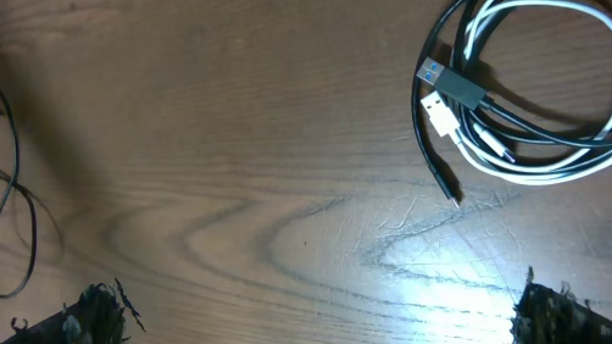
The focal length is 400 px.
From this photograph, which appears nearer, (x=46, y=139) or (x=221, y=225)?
(x=221, y=225)

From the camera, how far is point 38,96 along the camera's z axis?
1.455ft

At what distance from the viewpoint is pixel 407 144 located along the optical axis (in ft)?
0.851

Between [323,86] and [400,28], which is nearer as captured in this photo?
[400,28]

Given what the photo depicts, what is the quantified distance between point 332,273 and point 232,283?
102 mm

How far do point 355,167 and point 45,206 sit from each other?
1.317ft

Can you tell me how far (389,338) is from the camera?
288 mm

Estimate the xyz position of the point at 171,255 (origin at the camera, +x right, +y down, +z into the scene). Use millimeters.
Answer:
(-131, 81, 384)

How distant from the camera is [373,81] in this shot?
0.864ft

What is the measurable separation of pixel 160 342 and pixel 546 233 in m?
0.378

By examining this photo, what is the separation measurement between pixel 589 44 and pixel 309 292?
0.803ft

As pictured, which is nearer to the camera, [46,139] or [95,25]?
[95,25]

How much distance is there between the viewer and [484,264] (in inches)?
9.77

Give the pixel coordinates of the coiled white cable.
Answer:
(533,173)

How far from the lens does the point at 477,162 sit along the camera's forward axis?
0.237 m

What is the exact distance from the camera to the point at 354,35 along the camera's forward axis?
26.5 cm

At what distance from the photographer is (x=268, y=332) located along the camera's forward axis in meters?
0.341

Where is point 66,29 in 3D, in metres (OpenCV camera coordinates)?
(-0.242, -0.144, 0.403)
